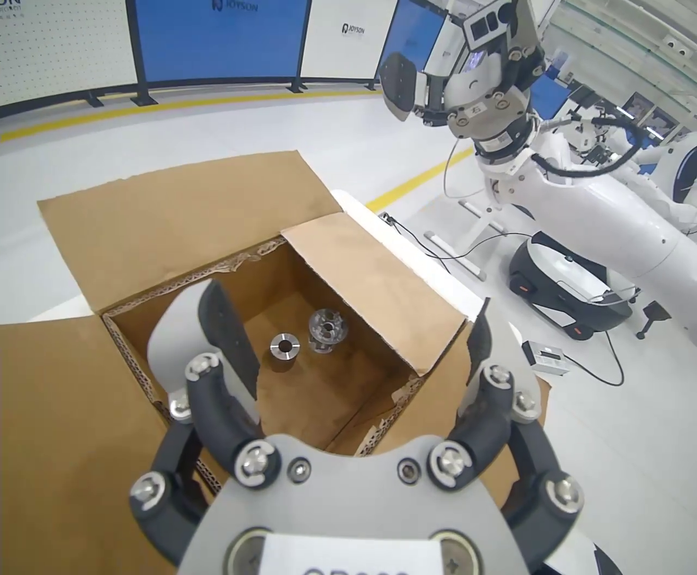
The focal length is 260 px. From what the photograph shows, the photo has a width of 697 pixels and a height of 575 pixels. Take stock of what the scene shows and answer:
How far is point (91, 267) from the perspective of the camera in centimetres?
20.9

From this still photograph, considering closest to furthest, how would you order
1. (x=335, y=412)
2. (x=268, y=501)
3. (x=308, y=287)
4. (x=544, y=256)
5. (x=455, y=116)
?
(x=268, y=501)
(x=455, y=116)
(x=335, y=412)
(x=308, y=287)
(x=544, y=256)

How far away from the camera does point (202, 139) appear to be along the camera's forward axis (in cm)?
164.8

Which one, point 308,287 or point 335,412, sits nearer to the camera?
point 335,412

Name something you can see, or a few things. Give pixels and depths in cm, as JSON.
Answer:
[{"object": "flanged hub", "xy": [326, 326], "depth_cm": 37.9}, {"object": "bore", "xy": [283, 349], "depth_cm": 36.7}]

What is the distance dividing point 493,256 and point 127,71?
274.8 cm

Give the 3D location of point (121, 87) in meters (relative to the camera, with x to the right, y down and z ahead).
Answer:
(-1.543, -1.311, 1.561)

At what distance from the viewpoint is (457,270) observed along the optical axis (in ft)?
5.36

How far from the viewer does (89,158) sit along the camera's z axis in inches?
49.45

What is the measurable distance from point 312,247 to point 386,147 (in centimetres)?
254.0

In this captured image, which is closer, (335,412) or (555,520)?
(555,520)

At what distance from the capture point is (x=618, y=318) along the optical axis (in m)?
1.39

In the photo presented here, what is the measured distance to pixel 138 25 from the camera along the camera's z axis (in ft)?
4.57

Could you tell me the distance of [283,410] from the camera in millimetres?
348

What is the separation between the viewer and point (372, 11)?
257.0 cm

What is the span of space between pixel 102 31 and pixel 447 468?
2.44m

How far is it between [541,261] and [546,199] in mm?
1495

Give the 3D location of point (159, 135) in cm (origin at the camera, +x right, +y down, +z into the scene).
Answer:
(-122.1, -94.6, 153.9)
